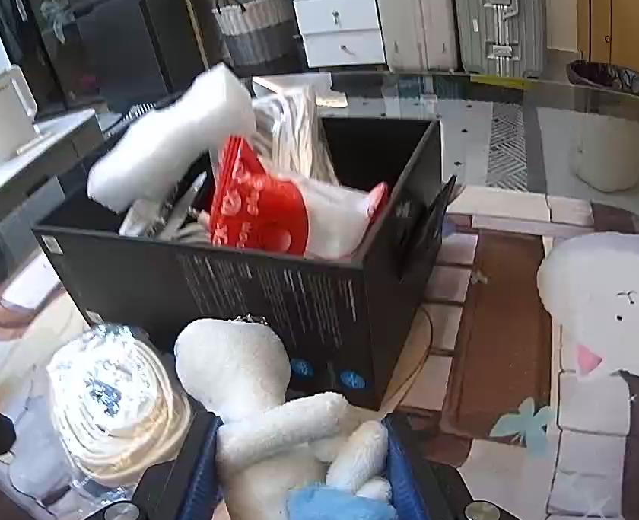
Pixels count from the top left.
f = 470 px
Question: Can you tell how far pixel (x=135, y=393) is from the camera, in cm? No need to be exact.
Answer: around 18 cm

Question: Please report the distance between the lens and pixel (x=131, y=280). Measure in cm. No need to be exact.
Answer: around 19 cm

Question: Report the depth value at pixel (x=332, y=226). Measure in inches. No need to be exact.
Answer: around 6 in

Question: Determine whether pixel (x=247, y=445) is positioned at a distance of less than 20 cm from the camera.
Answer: yes

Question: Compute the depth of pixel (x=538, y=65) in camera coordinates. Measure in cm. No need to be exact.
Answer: around 157 cm

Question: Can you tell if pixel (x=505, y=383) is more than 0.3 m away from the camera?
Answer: no

